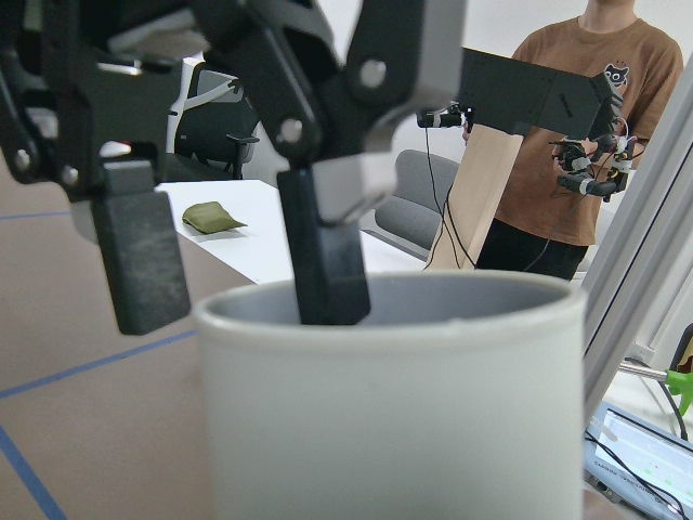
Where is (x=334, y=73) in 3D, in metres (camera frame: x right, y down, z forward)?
(-0.004, -0.049, 0.133)

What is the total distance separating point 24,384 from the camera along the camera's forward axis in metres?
0.487

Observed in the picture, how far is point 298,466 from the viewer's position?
10.9cm

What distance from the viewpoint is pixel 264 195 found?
1.587m

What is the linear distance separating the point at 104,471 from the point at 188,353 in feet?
0.614

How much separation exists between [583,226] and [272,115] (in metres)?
1.549

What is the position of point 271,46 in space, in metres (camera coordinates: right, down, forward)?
(-0.019, -0.052, 0.122)

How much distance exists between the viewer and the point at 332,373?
4.04 inches

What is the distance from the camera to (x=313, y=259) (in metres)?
0.134

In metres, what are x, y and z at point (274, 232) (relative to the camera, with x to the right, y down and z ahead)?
(-0.192, -0.068, 1.308)

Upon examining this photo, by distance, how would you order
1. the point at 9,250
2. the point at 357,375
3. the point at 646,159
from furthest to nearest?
the point at 9,250
the point at 646,159
the point at 357,375

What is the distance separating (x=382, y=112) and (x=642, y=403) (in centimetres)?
106.2

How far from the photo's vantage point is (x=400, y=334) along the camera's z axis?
0.102 m

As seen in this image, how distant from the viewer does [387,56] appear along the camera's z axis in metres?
0.114

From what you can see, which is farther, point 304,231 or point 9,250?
point 9,250

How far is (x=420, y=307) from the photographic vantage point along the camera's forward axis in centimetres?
20.6

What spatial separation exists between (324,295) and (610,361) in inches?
17.09

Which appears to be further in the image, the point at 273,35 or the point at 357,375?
the point at 273,35

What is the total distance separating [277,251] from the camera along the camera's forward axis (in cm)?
119.9

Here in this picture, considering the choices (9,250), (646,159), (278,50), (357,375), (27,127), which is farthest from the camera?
(9,250)

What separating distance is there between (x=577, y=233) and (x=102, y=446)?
1.412 m

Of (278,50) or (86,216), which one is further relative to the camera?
(86,216)

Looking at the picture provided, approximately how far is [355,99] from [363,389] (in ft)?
0.220
